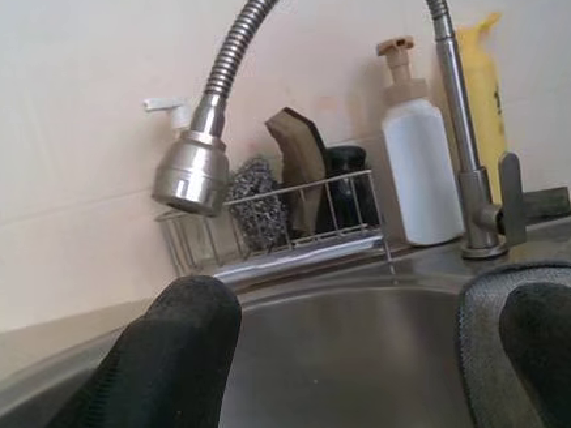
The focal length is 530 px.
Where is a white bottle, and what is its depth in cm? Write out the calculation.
Position in the image: (413, 123)
Endpoints: (395, 38), (436, 243)
Apparent span = √((436 - 395)² + (243 - 38)²) = 209 px
Actual span ≈ 18.7 cm
Depth = focal length × actual span / apparent span = 530 × 18.7 / 209 = 47.4 cm
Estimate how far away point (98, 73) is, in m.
0.519
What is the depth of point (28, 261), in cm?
55.3
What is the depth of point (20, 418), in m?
0.362
